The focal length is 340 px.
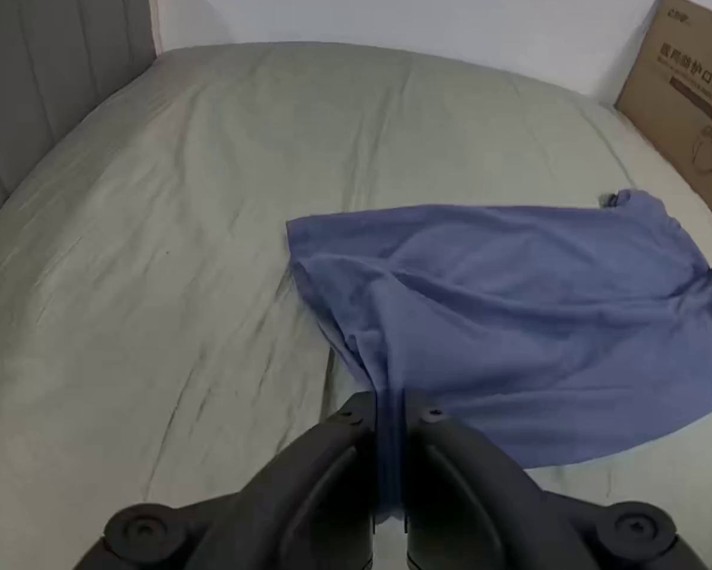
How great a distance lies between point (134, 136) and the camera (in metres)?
0.428

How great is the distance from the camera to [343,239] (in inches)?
12.46

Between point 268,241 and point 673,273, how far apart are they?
0.527 metres

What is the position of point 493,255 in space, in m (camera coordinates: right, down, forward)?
(0.137, -0.029, 0.317)

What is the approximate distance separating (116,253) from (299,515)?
0.343 meters

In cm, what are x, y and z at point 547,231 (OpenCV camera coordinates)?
(21.8, -5.8, 33.9)

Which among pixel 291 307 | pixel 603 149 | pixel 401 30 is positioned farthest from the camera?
pixel 401 30

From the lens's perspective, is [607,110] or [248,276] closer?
[248,276]

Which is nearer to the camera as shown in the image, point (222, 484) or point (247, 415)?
point (222, 484)

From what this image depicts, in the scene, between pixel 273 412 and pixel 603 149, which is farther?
pixel 603 149

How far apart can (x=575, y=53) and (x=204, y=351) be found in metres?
1.206

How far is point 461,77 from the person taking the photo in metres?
0.679

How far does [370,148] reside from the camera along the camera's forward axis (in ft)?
1.413

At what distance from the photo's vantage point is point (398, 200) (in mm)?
370

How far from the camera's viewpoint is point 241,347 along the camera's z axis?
0.255 meters

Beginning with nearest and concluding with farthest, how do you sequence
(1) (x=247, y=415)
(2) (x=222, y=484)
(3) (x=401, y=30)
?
1. (2) (x=222, y=484)
2. (1) (x=247, y=415)
3. (3) (x=401, y=30)

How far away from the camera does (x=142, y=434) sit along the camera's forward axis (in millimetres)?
205

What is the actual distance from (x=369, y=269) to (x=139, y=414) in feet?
0.712

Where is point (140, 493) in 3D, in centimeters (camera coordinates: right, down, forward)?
(-15.4, 14.8, 17.9)

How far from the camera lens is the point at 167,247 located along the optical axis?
0.306 m

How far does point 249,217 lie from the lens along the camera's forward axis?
1.108 ft

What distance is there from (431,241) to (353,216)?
8.1 centimetres

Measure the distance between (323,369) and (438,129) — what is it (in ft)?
1.375
